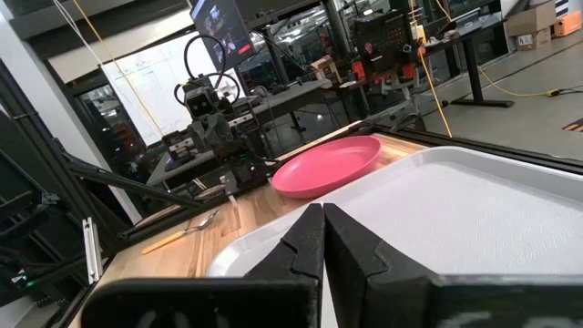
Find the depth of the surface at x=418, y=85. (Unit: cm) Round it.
Approximately 336 centimetres.
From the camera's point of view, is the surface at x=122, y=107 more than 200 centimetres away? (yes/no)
yes
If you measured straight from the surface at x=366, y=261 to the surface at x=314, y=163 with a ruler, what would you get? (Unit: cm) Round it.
About 66 centimetres apart.
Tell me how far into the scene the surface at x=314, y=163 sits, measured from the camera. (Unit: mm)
720 millimetres or so.
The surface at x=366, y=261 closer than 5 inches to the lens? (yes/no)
yes
